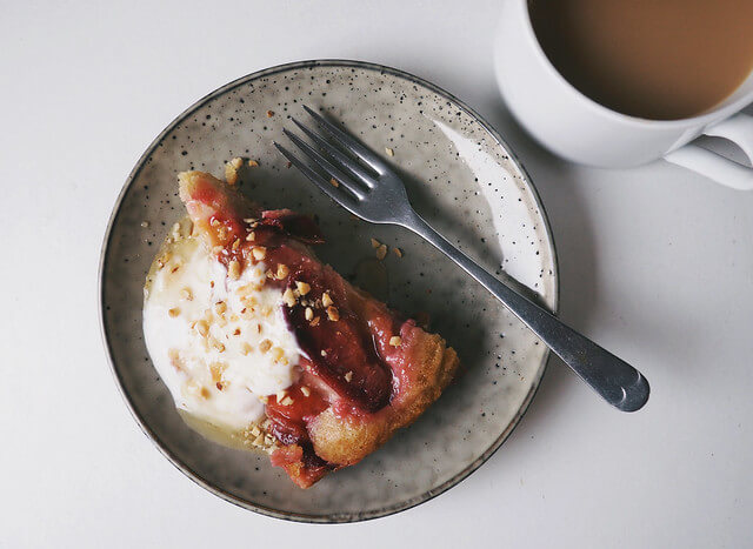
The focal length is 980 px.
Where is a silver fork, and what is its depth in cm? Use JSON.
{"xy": [394, 209], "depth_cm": 41.3}
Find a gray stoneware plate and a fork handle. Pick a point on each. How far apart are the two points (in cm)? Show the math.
Gray stoneware plate: at (414, 280), depth ≈ 42.2 cm
Fork handle: at (552, 332), depth ≈ 39.5 cm
Gap across the image ≈ 5.8 cm
Depth gap = 42.2 - 39.5 = 2.7 cm
Straight-line distance = √(gap across the image² + depth gap²) = √(5.8² + 2.7²) = 6.4 cm
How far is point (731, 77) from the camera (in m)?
0.375
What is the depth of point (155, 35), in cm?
44.0
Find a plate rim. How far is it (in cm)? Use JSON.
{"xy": [167, 450], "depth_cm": 40.2}
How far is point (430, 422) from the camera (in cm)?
41.4
